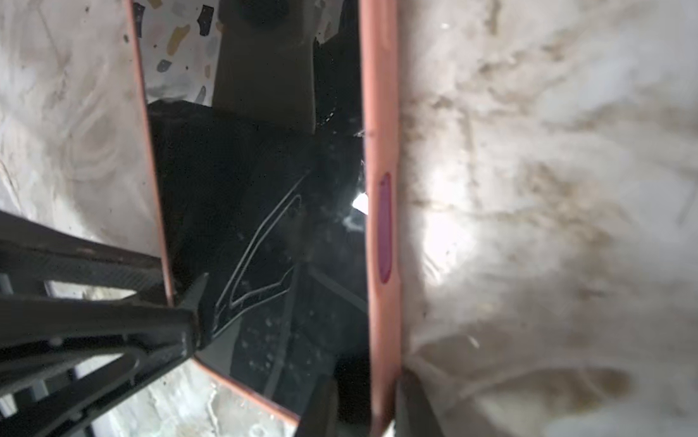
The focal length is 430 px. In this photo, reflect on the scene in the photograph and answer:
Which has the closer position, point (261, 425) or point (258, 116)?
point (258, 116)

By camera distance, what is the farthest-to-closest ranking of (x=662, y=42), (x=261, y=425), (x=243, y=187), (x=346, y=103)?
(x=261, y=425), (x=243, y=187), (x=346, y=103), (x=662, y=42)

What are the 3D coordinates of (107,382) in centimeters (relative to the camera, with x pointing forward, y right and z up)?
(12.2, -6.3, -3.9)

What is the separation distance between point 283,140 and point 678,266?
0.074 m

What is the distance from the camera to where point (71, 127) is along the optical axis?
165 millimetres

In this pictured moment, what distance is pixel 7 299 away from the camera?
10.3 centimetres

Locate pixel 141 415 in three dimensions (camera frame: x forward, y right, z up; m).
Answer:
(0.193, -0.085, -0.074)

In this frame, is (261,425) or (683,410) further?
(261,425)

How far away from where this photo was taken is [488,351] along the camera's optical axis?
8.7 cm

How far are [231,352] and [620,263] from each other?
99 millimetres

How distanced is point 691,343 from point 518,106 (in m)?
0.043

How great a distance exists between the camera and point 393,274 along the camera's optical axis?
0.300 ft

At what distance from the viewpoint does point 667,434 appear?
0.237 ft

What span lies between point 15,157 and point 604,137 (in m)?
0.242

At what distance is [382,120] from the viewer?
78mm

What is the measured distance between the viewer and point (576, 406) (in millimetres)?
80

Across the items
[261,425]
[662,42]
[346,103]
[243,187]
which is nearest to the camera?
[662,42]

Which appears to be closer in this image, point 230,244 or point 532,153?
point 532,153

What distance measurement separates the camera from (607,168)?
65 mm

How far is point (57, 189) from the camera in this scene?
187mm

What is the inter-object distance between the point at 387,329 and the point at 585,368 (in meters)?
0.037

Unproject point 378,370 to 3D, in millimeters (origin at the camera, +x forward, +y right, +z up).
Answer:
(95, 7, -29)

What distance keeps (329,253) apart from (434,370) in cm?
3.2
